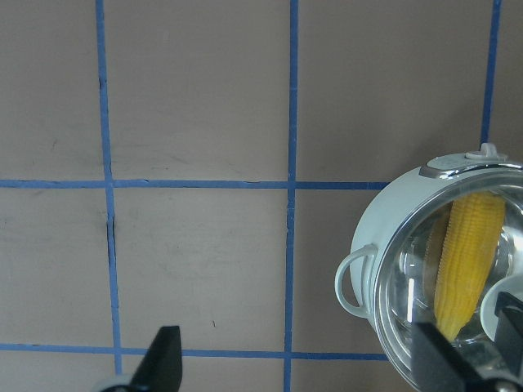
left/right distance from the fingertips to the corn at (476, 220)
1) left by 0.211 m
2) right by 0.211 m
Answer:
2
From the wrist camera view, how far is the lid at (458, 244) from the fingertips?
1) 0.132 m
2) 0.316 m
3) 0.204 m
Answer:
2
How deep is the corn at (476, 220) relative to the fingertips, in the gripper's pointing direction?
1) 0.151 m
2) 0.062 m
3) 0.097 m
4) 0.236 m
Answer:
4
